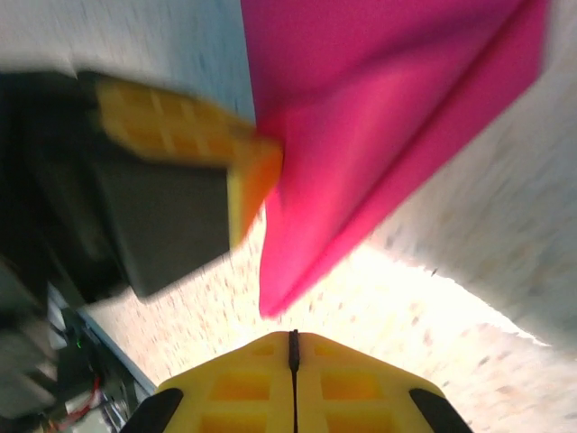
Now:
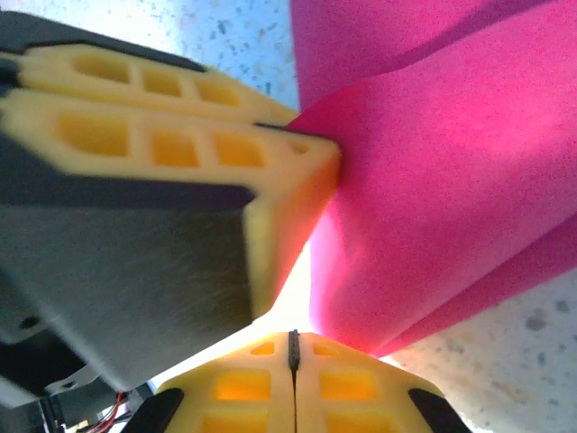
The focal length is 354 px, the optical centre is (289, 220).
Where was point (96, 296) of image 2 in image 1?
[147, 222]
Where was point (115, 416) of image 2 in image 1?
[91, 405]
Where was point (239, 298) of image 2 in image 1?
[222, 233]
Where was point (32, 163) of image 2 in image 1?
[123, 149]
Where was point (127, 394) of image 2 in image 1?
[104, 382]
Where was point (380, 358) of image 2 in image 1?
[313, 285]
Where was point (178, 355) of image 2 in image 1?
[182, 274]
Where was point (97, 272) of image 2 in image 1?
[150, 207]
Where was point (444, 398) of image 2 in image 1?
on the gripper
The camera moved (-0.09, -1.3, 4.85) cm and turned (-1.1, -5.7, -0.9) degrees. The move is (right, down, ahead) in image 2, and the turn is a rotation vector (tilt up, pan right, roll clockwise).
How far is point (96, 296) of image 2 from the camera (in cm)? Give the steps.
Same point in image 1: (147, 222)
Lens distortion: small
Without the rotation = (147, 222) rotated by (1.1, 5.7, 0.9) degrees = (186, 213)
Disparity in x = 186 − 96 = 90 px
Pixels from centre = 186 − 289 = -103 px
Depth = (focal length × move right − pixels from centre × move ahead) / disparity = (354 × (-0.09) − (-103) × 4.85) / 90 = (-31.86 − (-499.55)) / 90 = 467.69 / 90 = 5.2 cm
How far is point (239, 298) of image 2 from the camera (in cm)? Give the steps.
Same point in image 1: (222, 233)
Lens distortion: small
Without the rotation = (222, 233) rotated by (1.1, 5.7, 0.9) degrees = (258, 225)
Disparity in y = 225 − 298 = -73 px
Pixels from centre = 225 − 220 = 5 px
Depth = (focal length × move down − pixels from centre × move ahead) / disparity = (354 × (-1.3) − 5 × 4.85) / (-73) = (-460.2 − 24.25) / (-73) = -484.45 / (-73) = 6.6 cm
